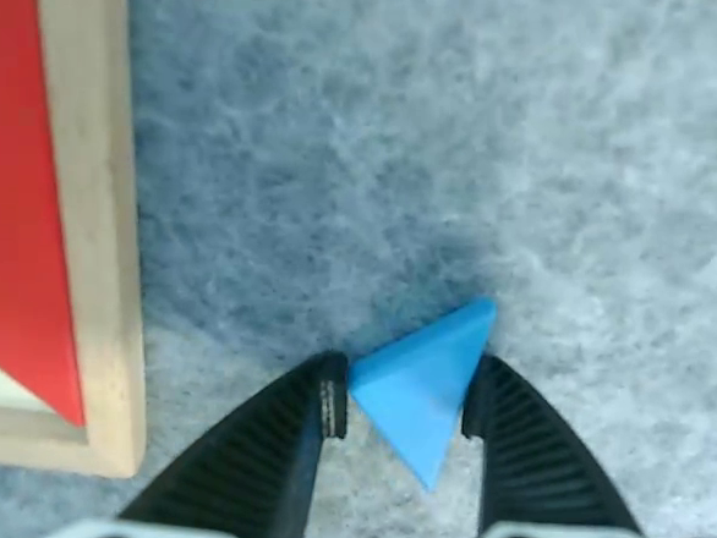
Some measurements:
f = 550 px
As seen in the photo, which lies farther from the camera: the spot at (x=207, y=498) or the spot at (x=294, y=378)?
the spot at (x=294, y=378)
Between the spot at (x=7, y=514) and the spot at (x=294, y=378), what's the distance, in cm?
9.9 cm
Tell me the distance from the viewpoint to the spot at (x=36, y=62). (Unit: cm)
8.5 cm
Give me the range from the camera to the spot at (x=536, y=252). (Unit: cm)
10.3 cm
